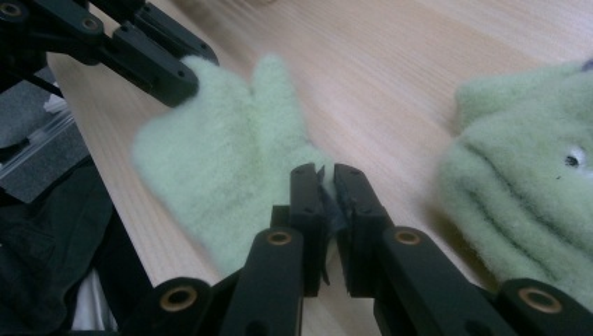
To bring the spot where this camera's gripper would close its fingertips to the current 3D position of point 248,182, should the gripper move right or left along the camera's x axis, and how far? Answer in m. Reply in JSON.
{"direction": "left", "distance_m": 0.024}

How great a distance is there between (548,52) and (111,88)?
0.24m

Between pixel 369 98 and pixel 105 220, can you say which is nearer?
pixel 369 98

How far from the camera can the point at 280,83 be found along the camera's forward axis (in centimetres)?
13.2

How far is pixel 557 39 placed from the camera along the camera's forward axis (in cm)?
13.4

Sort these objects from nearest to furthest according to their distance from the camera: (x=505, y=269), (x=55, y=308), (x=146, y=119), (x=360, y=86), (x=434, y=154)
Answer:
(x=505, y=269), (x=434, y=154), (x=360, y=86), (x=146, y=119), (x=55, y=308)

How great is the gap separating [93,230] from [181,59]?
19.0cm

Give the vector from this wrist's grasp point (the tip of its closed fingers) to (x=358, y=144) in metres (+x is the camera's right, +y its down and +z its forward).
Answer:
(0.019, -0.017, 0.022)

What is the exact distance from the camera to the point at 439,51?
5.75 inches

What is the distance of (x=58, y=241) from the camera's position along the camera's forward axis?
259mm

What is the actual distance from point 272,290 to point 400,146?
9.7 cm

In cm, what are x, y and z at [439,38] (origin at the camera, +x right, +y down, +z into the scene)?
(7.1, -6.4, 14.9)

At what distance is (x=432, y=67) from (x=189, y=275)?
0.472 feet

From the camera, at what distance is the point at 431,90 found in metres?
0.14

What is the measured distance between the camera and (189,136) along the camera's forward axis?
114 millimetres

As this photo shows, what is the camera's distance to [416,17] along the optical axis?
15.9 centimetres

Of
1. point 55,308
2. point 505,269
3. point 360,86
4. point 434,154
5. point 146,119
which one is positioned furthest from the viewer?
point 55,308

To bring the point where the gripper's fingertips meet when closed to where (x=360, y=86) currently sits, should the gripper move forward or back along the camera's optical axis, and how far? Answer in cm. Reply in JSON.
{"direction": "forward", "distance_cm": 3.6}

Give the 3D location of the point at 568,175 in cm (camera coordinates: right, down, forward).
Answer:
(7.9, 0.2, 8.7)

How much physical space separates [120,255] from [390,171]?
21.9cm

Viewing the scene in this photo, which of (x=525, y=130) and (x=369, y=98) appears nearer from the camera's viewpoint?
(x=525, y=130)

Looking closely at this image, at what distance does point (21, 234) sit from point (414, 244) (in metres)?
0.35

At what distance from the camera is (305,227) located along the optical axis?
7.1 centimetres

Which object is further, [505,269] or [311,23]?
[311,23]

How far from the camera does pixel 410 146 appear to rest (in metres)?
0.13

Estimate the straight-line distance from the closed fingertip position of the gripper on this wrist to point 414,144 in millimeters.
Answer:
47

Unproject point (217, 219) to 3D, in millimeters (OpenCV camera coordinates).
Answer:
(-25, 17, 98)
